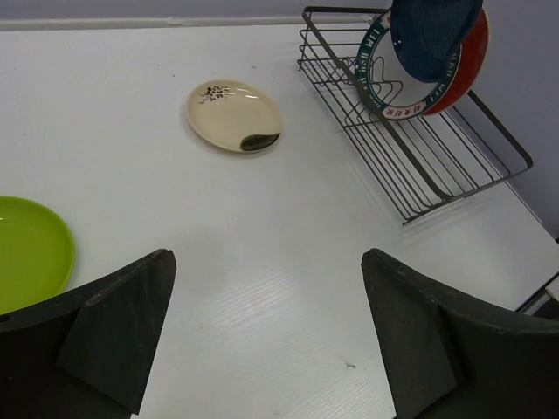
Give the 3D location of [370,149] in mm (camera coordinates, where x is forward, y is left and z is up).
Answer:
(606, -158, 116)

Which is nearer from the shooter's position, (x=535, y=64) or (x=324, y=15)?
(x=535, y=64)

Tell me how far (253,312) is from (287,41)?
0.562m

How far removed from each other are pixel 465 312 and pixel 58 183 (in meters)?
0.454

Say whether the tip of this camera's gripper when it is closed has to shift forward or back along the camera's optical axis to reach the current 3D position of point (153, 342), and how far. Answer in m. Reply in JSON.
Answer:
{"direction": "back", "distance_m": 0.026}

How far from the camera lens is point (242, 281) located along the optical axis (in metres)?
0.418

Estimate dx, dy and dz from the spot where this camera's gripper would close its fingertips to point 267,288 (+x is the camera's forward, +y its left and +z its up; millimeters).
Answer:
(274, 12, -75)

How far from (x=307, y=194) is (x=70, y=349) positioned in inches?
17.90

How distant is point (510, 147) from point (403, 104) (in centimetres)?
29.5

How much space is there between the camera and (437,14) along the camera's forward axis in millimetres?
467

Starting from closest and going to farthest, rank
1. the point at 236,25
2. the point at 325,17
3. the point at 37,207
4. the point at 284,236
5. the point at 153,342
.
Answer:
the point at 153,342 → the point at 37,207 → the point at 284,236 → the point at 236,25 → the point at 325,17

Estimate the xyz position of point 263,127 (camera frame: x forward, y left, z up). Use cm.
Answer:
(55.4, 3.0, 14.1)

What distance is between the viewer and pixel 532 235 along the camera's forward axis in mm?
645

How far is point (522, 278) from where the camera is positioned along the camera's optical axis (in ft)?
1.903

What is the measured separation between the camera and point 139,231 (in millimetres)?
408

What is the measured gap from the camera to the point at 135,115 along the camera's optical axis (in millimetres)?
489

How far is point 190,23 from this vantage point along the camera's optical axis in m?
0.639

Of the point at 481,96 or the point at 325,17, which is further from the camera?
the point at 325,17

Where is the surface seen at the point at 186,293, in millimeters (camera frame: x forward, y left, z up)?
(390, 109, -90)

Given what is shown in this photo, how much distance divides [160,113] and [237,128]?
11.5 centimetres

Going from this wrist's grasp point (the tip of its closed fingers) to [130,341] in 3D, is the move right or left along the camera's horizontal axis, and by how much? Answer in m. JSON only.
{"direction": "left", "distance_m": 0.041}

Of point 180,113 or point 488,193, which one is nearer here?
point 180,113

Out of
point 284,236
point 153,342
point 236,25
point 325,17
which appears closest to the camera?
point 153,342

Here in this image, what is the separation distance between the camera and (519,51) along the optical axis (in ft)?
2.195

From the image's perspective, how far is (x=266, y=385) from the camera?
0.369 metres

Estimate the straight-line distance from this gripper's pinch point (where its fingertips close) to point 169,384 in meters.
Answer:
0.268

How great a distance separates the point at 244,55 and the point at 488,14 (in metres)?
0.511
